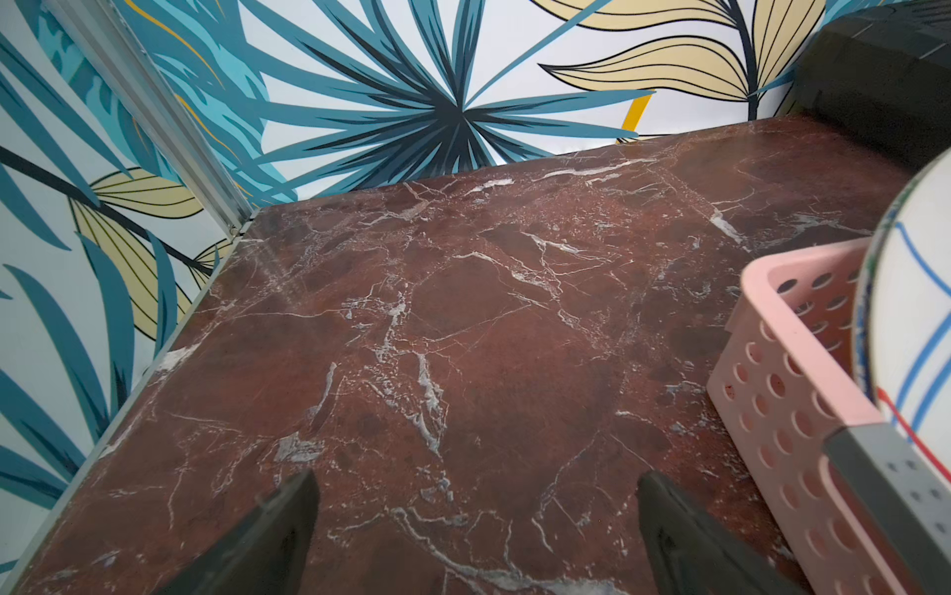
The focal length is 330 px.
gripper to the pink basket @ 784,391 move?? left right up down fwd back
Estimate: 11.4 centimeters right, 0.3 centimeters up and 3.3 centimeters forward.

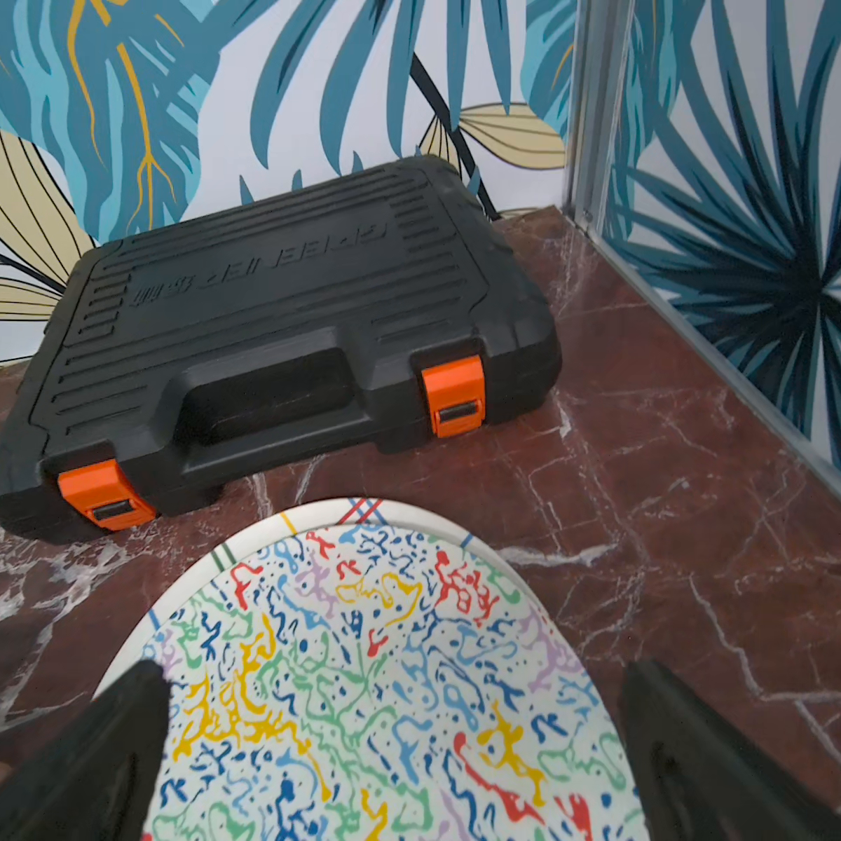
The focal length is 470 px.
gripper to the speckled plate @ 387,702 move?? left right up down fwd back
Estimate: 0.4 centimeters left, 13.2 centimeters down and 8.5 centimeters forward.

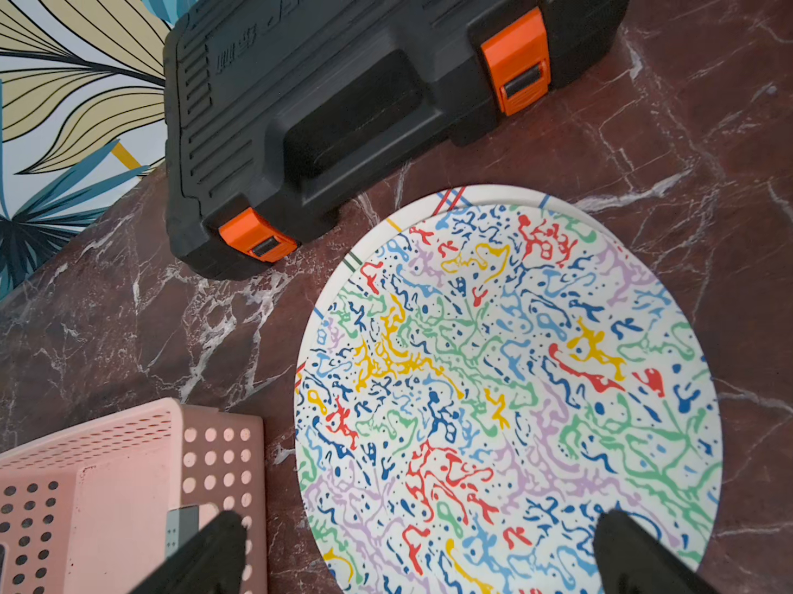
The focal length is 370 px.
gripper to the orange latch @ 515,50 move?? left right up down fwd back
Estimate: 5.7 centimeters right, 12.5 centimeters up and 20.4 centimeters forward.

